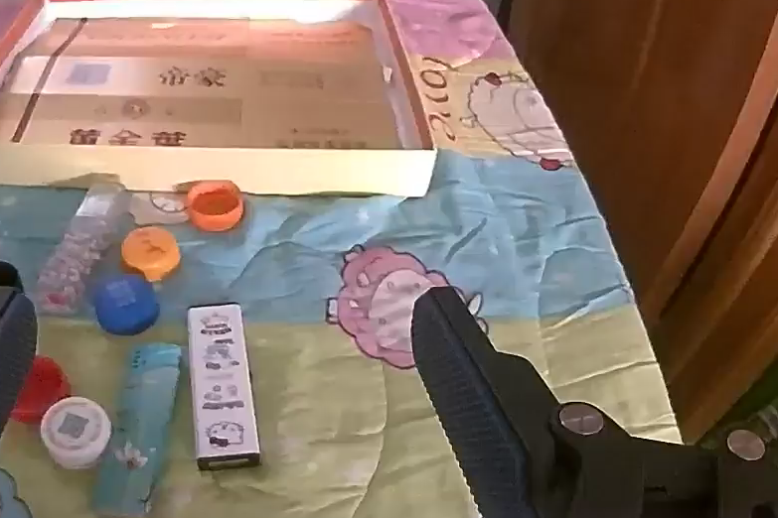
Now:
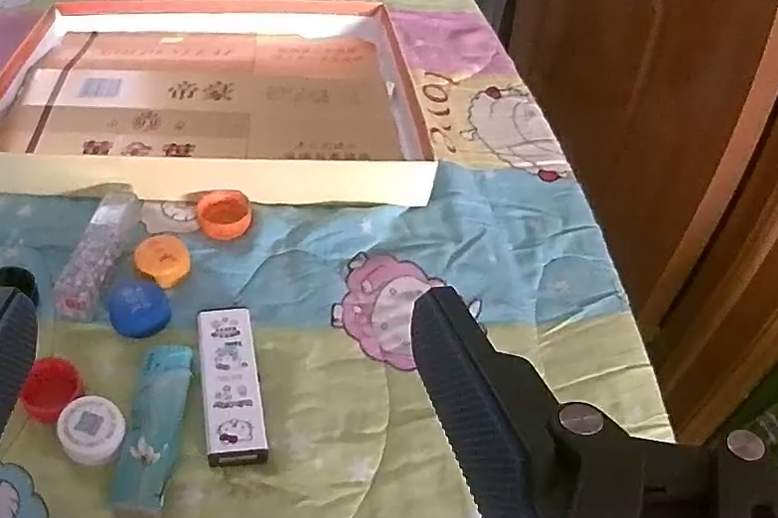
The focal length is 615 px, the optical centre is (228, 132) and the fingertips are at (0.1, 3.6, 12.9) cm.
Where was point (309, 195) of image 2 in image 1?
[303, 185]
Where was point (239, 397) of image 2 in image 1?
[230, 398]
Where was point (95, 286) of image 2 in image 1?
[81, 280]
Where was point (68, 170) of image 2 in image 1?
[54, 159]
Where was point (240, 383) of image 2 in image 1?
[231, 383]
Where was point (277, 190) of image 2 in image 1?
[270, 179]
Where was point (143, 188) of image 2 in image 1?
[131, 177]
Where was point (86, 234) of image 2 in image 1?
[72, 226]
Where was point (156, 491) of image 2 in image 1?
[142, 496]
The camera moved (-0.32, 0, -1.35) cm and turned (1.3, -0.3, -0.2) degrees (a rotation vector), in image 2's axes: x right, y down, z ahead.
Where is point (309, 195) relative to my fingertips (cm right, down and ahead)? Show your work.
Match in image 1: (303, 185)
Lens distortion: small
Without the rotation = (303, 185) rotated by (-1.3, 0.3, 0.2) degrees = (306, 199)
Parallax in y = 199 - 195 = 4 px, too small to triangulate
Depth by eye ≈ 35.4 cm
Right of the camera = (x - centre x) · depth / focal length = (309 - 228) · 35.4 / 615 = 4.7 cm
Down from the camera = (y - centre y) · depth / focal length = (195 - 132) · 35.4 / 615 = 3.6 cm
From the fingertips = (right, down, depth) - fingertips = (4.7, 3.6, 35.4) - (0.1, 3.6, 12.9) = (4.6, 0.0, 22.5) cm
Between the fingers? no
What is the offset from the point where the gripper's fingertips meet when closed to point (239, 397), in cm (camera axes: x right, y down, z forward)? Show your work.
Match in image 1: (230, 398)
Lens distortion: too large to triangulate
Depth by eye ≈ 24.6 cm
Right of the camera ≈ 0.5 cm
Down from the camera ≈ 11.4 cm
From the fingertips = (right, down, depth) - fingertips = (0.5, 11.4, 24.6) - (0.1, 3.6, 12.9) = (0.4, 7.8, 11.7) cm
Between the fingers? no
